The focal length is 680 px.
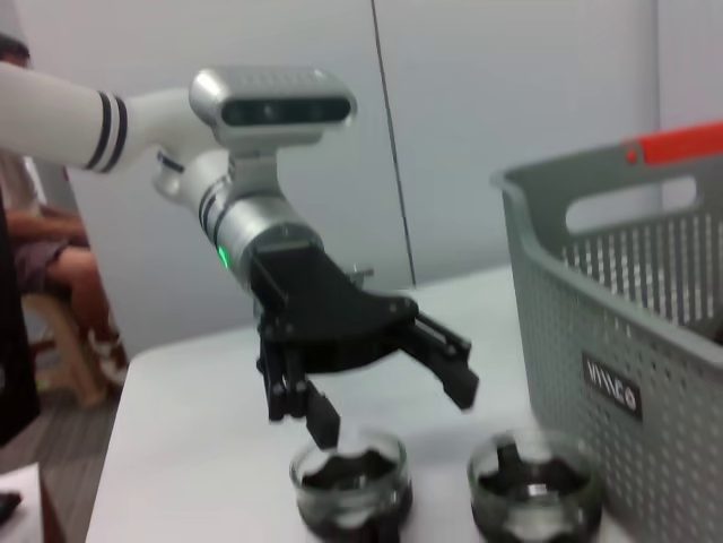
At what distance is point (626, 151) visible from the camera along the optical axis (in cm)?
51.2

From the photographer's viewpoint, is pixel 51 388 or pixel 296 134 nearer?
pixel 296 134

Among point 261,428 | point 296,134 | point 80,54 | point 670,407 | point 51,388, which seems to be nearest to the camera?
point 670,407

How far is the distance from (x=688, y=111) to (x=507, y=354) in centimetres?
41.2

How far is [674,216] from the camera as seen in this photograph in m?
0.54

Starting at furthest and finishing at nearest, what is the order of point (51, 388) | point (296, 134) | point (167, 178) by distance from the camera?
point (51, 388)
point (167, 178)
point (296, 134)

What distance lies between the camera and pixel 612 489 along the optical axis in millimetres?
393

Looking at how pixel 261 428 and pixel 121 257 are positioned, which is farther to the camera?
pixel 121 257

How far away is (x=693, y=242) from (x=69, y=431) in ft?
6.95

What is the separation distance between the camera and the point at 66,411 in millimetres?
2352

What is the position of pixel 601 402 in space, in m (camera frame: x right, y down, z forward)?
(0.129, 0.070, 0.381)

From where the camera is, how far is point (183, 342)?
86.7 centimetres

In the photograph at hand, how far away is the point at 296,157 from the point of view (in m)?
0.82

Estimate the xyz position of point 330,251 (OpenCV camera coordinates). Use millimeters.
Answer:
(-48, -30, 857)

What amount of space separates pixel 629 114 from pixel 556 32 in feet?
0.46

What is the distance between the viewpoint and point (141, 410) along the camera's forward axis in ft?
2.17

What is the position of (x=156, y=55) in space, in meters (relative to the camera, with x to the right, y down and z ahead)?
(-0.235, -0.244, 0.766)

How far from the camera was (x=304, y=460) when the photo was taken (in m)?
0.46

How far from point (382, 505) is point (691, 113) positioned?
64.6cm

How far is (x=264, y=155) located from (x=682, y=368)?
11.22 inches

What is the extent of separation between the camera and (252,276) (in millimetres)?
415

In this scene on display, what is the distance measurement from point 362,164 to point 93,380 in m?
1.70

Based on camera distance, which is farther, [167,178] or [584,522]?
[167,178]
